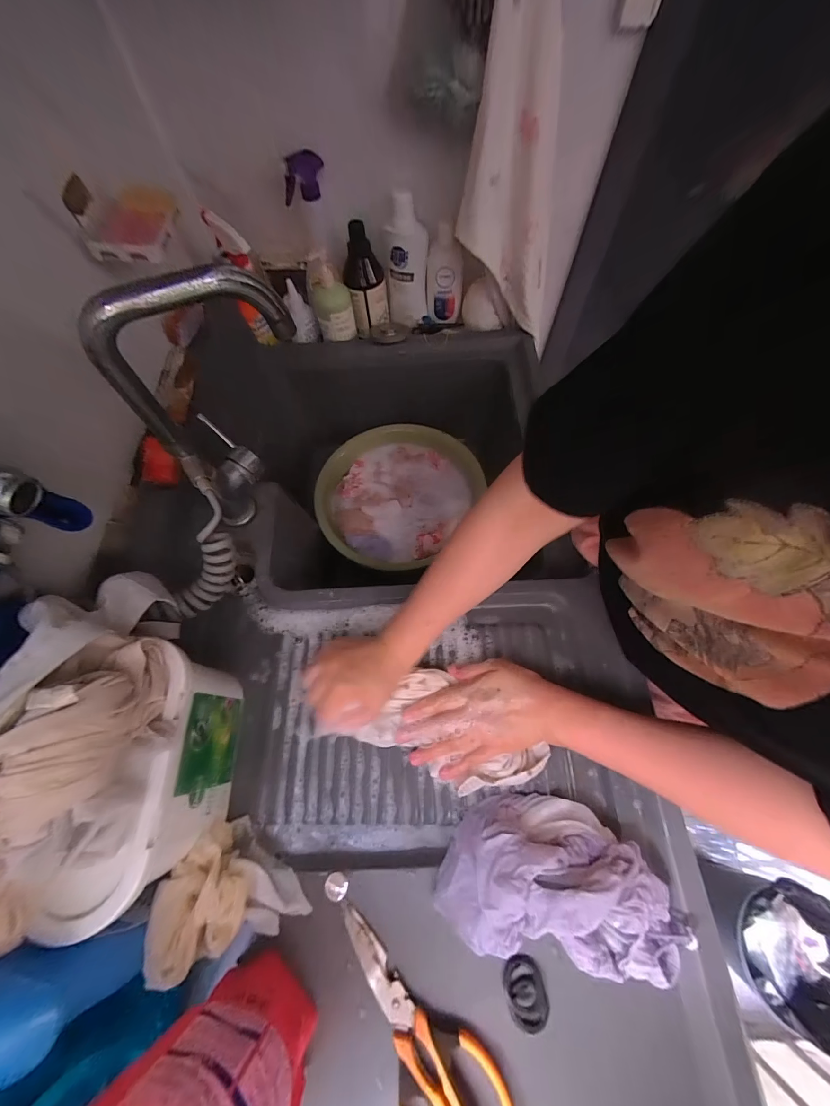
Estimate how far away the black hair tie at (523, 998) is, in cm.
32.7
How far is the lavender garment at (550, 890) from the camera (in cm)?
33.5
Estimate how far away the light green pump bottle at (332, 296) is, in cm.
72.3
